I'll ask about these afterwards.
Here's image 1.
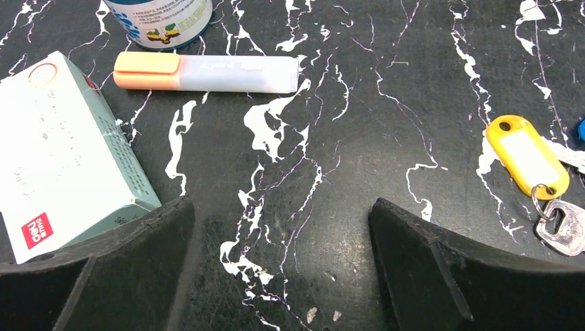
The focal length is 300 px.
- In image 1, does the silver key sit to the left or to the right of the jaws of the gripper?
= right
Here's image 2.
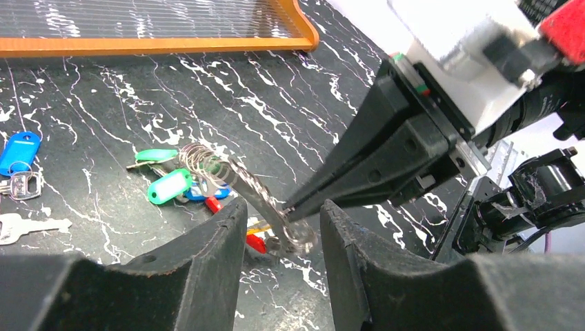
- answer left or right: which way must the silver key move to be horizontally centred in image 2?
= right
